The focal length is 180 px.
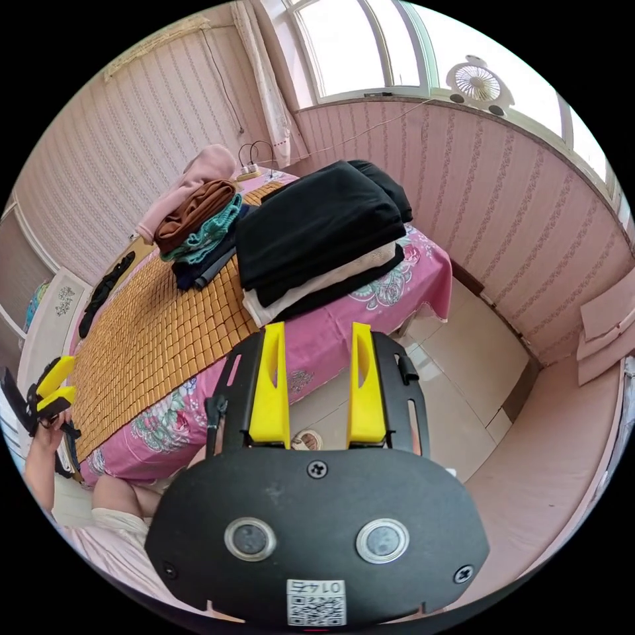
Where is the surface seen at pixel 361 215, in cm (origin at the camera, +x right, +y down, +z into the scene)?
(7.9, -19.4, 29.8)

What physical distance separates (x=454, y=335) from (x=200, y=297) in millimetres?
1325

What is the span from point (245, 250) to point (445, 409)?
1154 millimetres

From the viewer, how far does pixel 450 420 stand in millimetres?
774

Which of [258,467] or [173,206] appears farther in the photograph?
[173,206]

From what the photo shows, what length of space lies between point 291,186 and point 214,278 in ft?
1.299

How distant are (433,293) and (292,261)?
0.535m

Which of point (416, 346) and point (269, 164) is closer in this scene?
point (416, 346)

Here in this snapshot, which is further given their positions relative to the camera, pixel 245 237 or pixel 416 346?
pixel 416 346

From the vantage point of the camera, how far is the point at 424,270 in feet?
1.583

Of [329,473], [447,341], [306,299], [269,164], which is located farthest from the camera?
[269,164]

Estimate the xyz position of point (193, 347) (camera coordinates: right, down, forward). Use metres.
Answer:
(-0.357, 0.069, 0.461)

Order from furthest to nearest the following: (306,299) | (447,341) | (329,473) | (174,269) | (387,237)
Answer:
1. (447,341)
2. (174,269)
3. (306,299)
4. (387,237)
5. (329,473)

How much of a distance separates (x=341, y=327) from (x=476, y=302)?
1.223 m

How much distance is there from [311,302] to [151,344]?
604 mm

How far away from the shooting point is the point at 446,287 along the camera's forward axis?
0.559 meters

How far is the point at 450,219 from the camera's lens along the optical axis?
89.0 cm

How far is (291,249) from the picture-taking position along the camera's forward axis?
356 millimetres

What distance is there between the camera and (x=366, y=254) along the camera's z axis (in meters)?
0.385

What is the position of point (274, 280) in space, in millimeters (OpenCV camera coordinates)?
(-91, -90, 380)

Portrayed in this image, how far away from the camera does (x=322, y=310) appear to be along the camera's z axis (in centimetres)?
43.6

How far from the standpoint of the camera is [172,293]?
2.012ft

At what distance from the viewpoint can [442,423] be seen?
30.69 inches
